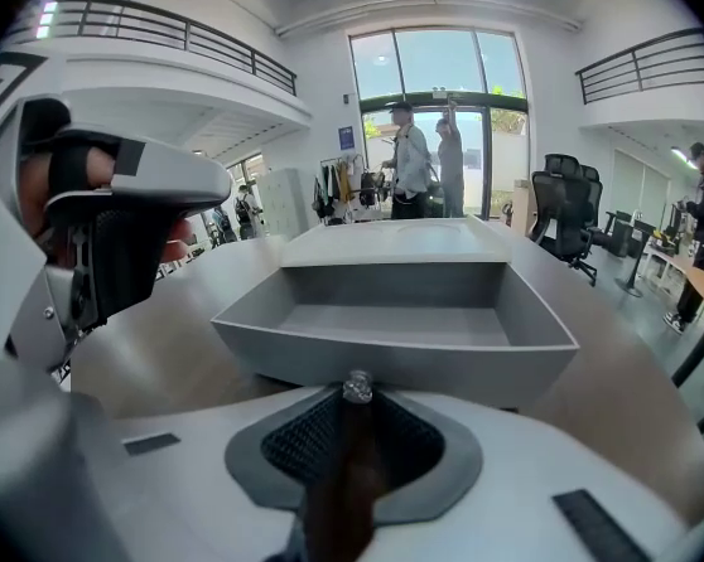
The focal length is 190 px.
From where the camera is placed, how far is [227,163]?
4228 mm

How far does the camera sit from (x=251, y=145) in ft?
12.57

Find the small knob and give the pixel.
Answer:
(357, 387)

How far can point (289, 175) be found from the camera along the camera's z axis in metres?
3.73

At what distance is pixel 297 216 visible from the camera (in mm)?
4135

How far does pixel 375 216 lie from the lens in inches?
110.12

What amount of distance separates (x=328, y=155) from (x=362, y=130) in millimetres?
887

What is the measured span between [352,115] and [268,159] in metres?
2.20

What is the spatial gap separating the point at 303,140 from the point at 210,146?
2.20 meters

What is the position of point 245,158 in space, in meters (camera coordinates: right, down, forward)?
(-2.782, -3.217, 4.145)

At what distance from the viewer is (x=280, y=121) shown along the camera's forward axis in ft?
9.16

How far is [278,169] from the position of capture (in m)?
4.05

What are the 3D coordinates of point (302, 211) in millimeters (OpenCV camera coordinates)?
(-1171, -1646, 4274)

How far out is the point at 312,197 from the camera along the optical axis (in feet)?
13.71

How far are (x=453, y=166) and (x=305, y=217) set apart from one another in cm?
335.6
